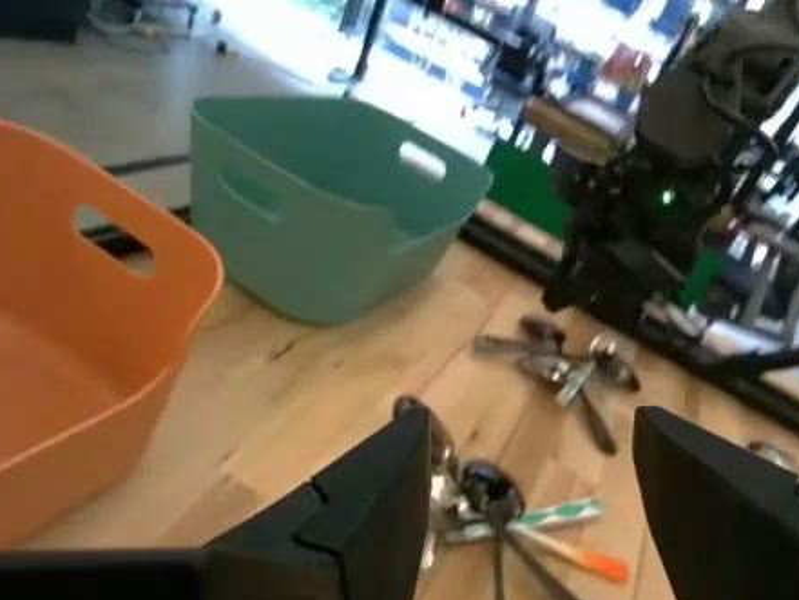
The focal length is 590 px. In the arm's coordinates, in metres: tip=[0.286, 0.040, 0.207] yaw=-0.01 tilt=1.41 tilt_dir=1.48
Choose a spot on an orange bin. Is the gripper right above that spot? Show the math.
Orange bin: at (42, 334)
Going straight down, the gripper lands: below the image
Offset right in the image: about -0.200 m
Offset up in the image: about 0.208 m
Image right, in the arm's axes = (cos(yaw), sin(yaw)) = (cos(-0.01), sin(-0.01)) = (1.000, -0.010)
Image up, in the arm's axes = (-sin(yaw), cos(yaw)) = (0.010, 1.000)
Move = offset right * image right + offset up * image up = -0.200 * (1.000, -0.010) + 0.208 * (0.010, 1.000) = (-0.198, 0.210) m
Goal = tip + move = (0.286, 0.040) + (-0.198, 0.210) = (0.088, 0.250) m
Length of the move = sqrt((-0.198)^2 + 0.210^2) = 0.289 m
Lined up (within 0.02 m)? 0.289 >= 0.02, so no
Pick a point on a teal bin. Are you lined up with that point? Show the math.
Teal bin: at (327, 238)
Going straight down, the gripper lands: below the image
Offset right in the image: about -0.075 m
Offset up in the image: about 0.311 m
Image right, in the arm's axes = (cos(yaw), sin(yaw)) = (cos(-0.01), sin(-0.01)) = (1.000, -0.010)
Image up, in the arm's axes = (-sin(yaw), cos(yaw)) = (0.010, 1.000)
Move = offset right * image right + offset up * image up = -0.075 * (1.000, -0.010) + 0.311 * (0.010, 1.000) = (-0.072, 0.312) m
Goal = tip + move = (0.286, 0.040) + (-0.072, 0.312) = (0.214, 0.352) m
Length of the move = sqrt((-0.072)^2 + 0.312^2) = 0.320 m
Lined up (within 0.02 m)? 0.320 >= 0.02, so no
